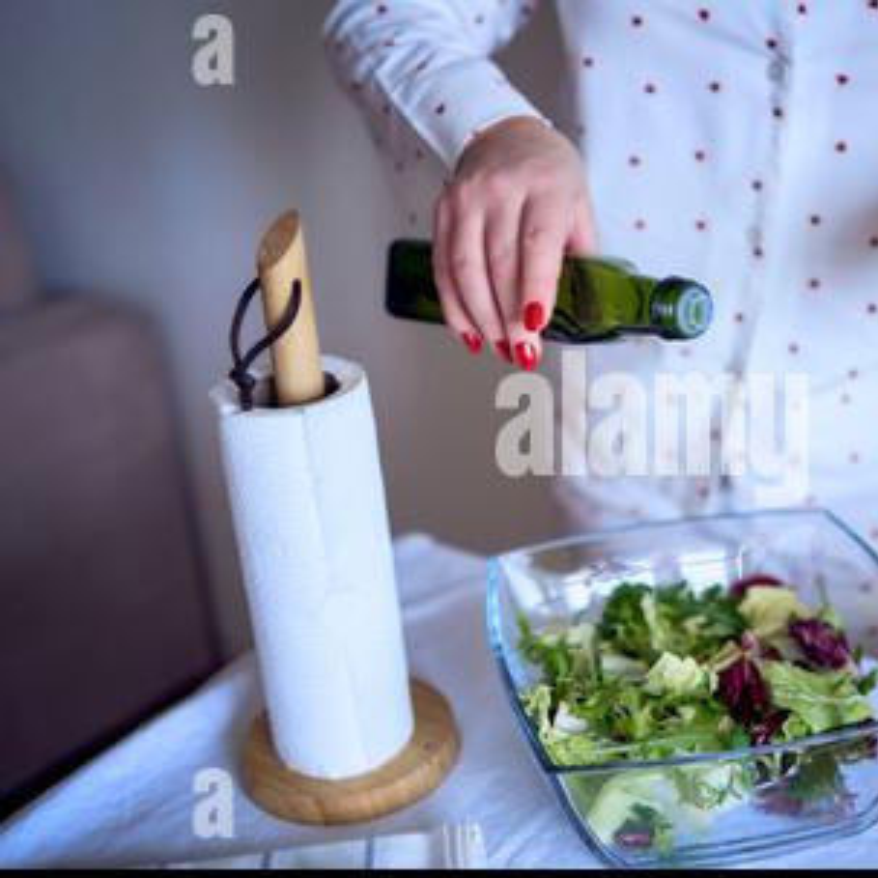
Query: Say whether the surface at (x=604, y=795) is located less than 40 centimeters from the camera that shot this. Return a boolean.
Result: False
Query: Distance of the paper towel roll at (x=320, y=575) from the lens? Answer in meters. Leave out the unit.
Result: 0.945
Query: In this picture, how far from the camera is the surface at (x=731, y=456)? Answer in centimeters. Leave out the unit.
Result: 121.5
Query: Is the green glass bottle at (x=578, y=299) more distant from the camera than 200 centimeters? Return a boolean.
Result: False
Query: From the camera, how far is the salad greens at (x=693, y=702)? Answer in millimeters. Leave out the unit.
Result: 951
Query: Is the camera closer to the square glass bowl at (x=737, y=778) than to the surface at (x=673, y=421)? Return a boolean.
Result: True
